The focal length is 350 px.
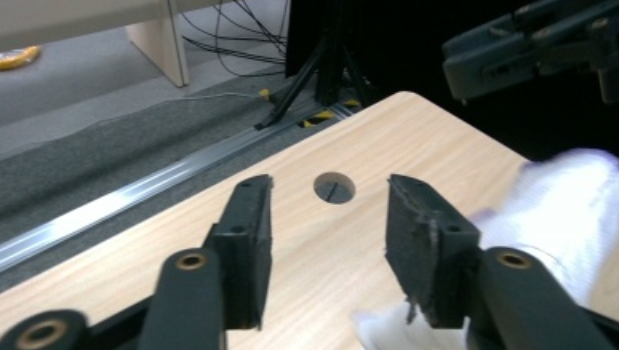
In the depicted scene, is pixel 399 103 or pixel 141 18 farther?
pixel 141 18

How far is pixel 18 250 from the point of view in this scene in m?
0.939

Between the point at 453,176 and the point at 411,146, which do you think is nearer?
the point at 453,176

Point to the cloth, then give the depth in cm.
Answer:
(575,214), 14.7 cm

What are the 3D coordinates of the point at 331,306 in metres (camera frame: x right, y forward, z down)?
(0.020, 0.311, 0.118)

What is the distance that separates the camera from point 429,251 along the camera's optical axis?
2.97 inches

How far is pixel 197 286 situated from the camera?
60 millimetres

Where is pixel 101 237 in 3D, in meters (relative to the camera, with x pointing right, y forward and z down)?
(-0.619, 1.009, 0.186)

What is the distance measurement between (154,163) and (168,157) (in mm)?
55

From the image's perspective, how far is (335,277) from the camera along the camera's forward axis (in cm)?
33.1

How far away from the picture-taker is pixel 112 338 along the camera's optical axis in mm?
61

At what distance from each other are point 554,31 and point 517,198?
0.258ft

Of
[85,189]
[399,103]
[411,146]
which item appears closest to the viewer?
[411,146]

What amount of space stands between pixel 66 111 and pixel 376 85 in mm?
1262

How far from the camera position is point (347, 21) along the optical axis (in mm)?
1277

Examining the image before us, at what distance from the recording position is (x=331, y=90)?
1.492 meters

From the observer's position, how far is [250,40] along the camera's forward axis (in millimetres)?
1908

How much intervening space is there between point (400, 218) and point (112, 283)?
0.301 meters
